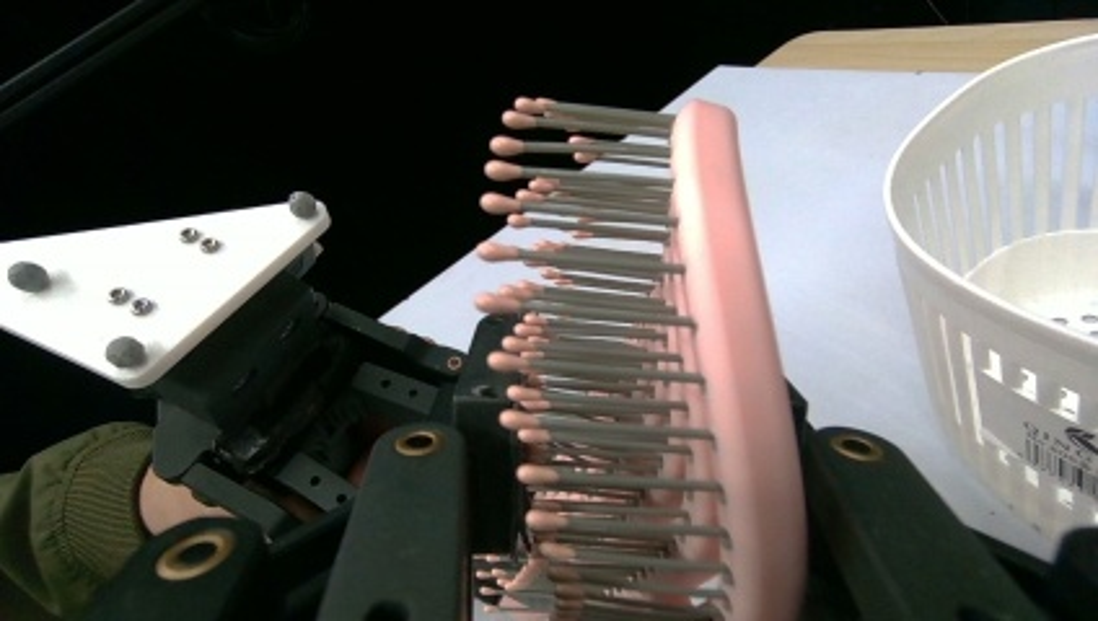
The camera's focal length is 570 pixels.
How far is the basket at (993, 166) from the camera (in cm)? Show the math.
True size ≈ 13.0 cm
Edge pixels: (991, 71), (991, 487)
Size in the image = 487 − 71 = 416 px
Depth = focal length × true size ÷ size in the image = 570 × 13.0 ÷ 416 = 17.8 cm
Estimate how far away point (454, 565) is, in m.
0.05
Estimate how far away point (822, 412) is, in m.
0.23
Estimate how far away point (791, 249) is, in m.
0.31
